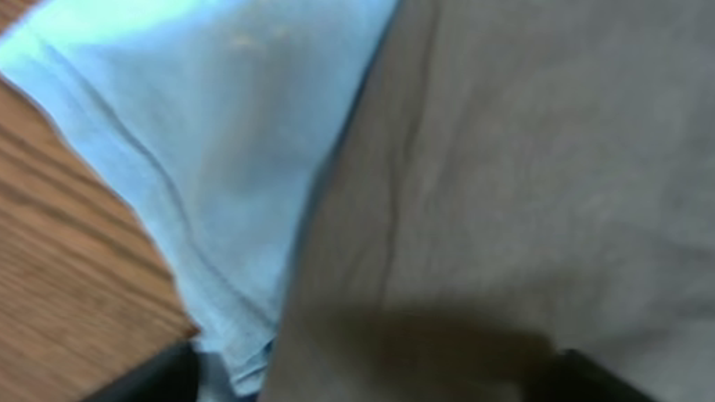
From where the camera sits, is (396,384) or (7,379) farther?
(7,379)

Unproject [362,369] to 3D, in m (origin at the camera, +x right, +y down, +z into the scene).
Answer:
(0.002, 0.049, 0.131)

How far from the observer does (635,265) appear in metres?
0.12

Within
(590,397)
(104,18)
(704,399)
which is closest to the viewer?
(590,397)

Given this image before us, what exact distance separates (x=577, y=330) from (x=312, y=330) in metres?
0.07

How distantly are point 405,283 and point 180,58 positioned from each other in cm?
9.5

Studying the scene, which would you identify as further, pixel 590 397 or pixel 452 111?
pixel 452 111

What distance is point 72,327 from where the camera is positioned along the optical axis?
0.499 ft

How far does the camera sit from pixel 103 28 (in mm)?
144

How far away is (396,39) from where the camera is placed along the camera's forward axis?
0.427ft

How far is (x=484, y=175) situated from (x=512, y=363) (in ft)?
0.18

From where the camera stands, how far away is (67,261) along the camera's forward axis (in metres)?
0.15

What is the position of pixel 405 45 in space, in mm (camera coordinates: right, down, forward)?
(14, -45, 130)

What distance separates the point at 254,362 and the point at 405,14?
110 millimetres

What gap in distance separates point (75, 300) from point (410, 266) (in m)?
0.11

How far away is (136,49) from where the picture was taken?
14.3 cm

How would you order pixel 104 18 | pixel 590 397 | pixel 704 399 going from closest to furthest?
pixel 590 397, pixel 704 399, pixel 104 18

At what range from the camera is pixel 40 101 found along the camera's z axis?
5.80 inches

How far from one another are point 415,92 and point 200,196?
0.229 ft

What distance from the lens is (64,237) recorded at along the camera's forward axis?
15.2 cm

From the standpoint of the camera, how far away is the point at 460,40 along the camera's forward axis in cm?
12.6

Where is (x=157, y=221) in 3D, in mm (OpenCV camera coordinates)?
(-61, 6, 142)
